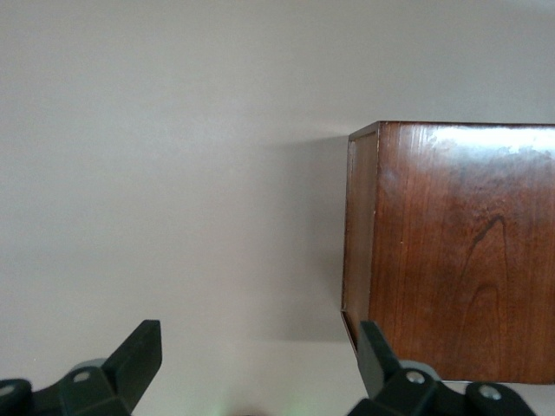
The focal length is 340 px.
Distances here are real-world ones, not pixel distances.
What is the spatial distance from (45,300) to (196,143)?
0.445 meters

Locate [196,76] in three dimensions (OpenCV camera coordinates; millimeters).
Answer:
(-153, -246, 609)

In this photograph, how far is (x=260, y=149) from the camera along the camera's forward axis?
624 mm

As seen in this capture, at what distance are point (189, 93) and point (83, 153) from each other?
234mm

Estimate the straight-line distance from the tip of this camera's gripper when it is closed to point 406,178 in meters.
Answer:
0.320

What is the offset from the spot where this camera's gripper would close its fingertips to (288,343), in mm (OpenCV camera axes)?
(27, 203, 510)

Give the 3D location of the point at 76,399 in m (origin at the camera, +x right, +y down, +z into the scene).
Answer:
(-0.061, 0.056, 0.099)

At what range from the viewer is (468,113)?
60.7cm

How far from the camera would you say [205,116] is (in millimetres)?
618

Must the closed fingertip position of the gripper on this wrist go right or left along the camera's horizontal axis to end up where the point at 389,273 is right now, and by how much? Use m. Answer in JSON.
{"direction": "right", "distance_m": 0.152}

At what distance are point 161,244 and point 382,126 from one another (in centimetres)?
46.3

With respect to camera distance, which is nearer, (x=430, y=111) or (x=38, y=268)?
(x=430, y=111)

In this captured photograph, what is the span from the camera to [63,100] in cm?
62.0

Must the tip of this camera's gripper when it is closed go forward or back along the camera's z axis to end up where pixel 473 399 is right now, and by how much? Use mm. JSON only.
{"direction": "back", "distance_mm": 69}

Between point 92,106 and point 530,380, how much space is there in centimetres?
82.3

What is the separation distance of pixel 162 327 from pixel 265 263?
0.815ft

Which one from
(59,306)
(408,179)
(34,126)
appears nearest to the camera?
(408,179)

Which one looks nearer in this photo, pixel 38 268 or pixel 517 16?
pixel 517 16

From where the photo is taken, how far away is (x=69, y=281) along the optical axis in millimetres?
667

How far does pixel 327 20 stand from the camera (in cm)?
59.1

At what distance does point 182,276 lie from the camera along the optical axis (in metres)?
0.660

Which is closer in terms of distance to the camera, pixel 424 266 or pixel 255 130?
pixel 424 266

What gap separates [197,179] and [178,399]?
1.506 ft

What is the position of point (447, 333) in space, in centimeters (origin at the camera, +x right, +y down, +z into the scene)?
(22.1, 16.1, 44.2)

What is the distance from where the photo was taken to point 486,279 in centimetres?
43.1

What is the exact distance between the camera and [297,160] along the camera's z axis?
62.5 centimetres

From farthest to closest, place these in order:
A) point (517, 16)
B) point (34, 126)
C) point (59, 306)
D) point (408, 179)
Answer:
1. point (59, 306)
2. point (34, 126)
3. point (517, 16)
4. point (408, 179)
